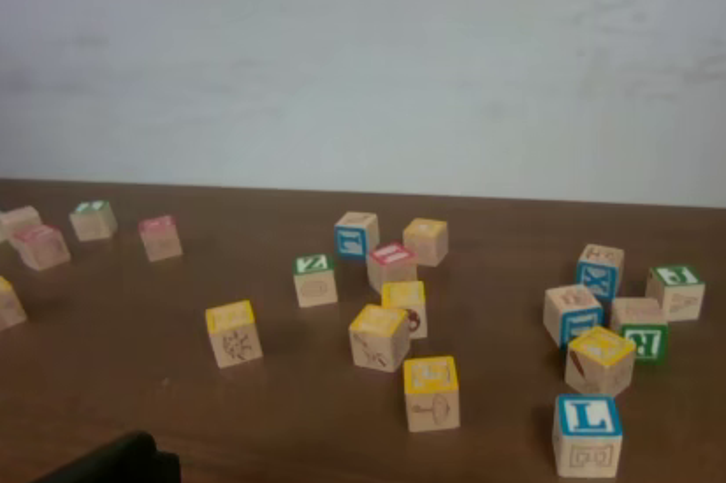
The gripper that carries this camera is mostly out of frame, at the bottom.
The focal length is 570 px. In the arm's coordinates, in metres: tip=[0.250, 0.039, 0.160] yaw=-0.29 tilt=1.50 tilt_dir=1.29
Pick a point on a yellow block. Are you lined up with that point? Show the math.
Yellow block: pixel (429, 373)
Where the gripper would land, going straight down: below the image
Error right in the image ~ -0.017 m
Error up in the image ~ 0.196 m
Image right, in the arm's axes = (cos(yaw), sin(yaw)) = (cos(-0.29), sin(-0.29)) = (0.958, -0.286)
Image up, in the arm's axes = (-sin(yaw), cos(yaw)) = (0.286, 0.958)
Move = error right * image right + error up * image up = -0.017 * (0.958, -0.286) + 0.196 * (0.286, 0.958) = (0.040, 0.193) m
Target = tip + move = (0.250, 0.039) + (0.040, 0.193) = (0.290, 0.232) m
Length of the move = sqrt(0.040**2 + 0.193**2) = 0.197 m
Lined up (within 0.02 m)? 0.197 >= 0.02, so no
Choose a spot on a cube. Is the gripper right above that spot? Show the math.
Cube: pixel (378, 329)
Where the gripper would land, going straight down: below the image
Error right in the image ~ -0.052 m
Error up in the image ~ 0.243 m
Image right, in the arm's axes = (cos(yaw), sin(yaw)) = (cos(-0.29), sin(-0.29)) = (0.958, -0.286)
Image up, in the arm's axes = (-sin(yaw), cos(yaw)) = (0.286, 0.958)
Move = error right * image right + error up * image up = -0.052 * (0.958, -0.286) + 0.243 * (0.286, 0.958) = (0.020, 0.248) m
Target = tip + move = (0.250, 0.039) + (0.020, 0.248) = (0.270, 0.287) m
Length of the move = sqrt(0.020**2 + 0.248**2) = 0.249 m
Lined up (within 0.02 m)? 0.249 >= 0.02, so no
